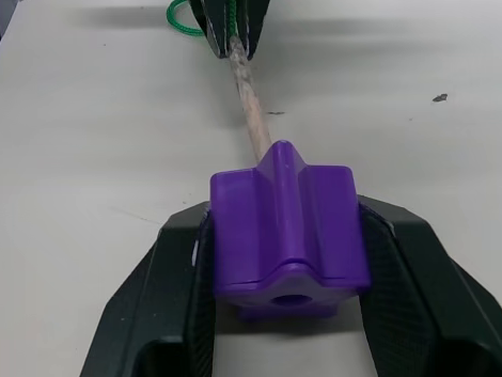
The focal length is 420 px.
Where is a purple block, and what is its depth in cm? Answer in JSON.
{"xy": [288, 244], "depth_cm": 7.3}
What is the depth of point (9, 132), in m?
0.125
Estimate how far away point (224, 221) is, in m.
0.085
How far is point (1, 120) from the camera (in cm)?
12.8
